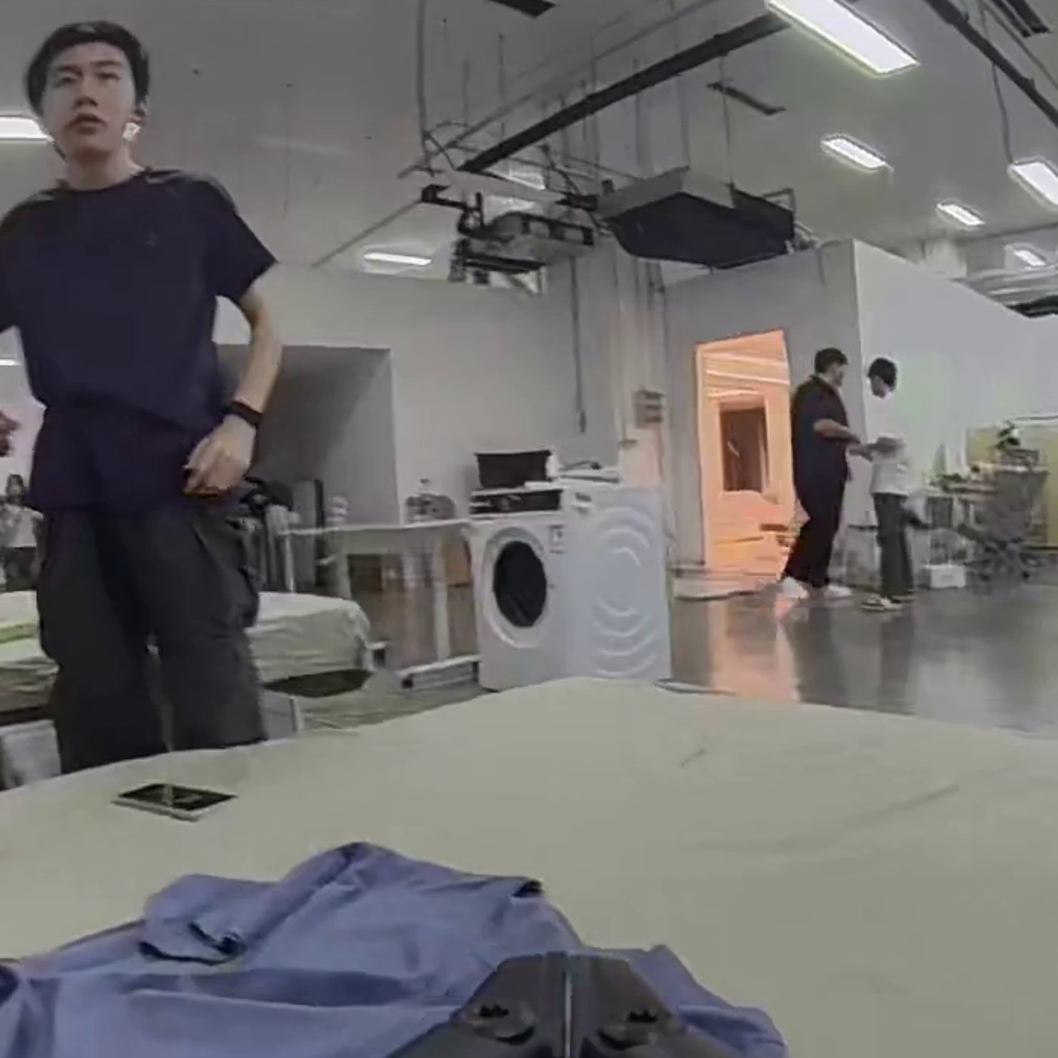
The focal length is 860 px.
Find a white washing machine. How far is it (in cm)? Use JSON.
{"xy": [575, 587], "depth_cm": 320.1}
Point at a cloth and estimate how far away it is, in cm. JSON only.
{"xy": [109, 281], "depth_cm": 119.1}
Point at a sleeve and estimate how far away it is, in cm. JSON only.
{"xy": [231, 247], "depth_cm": 129.8}
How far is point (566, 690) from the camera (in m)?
1.471
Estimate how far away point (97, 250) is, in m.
1.183
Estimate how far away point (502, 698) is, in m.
1.444
